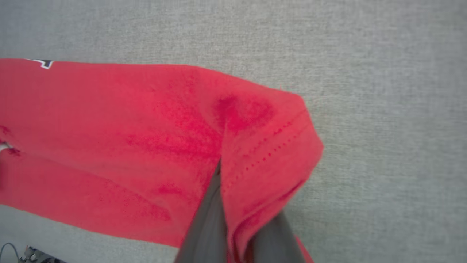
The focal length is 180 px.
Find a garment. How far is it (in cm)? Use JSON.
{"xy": [120, 132], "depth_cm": 14.1}
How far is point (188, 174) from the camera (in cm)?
12.8
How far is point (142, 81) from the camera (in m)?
0.135
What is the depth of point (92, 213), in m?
0.153
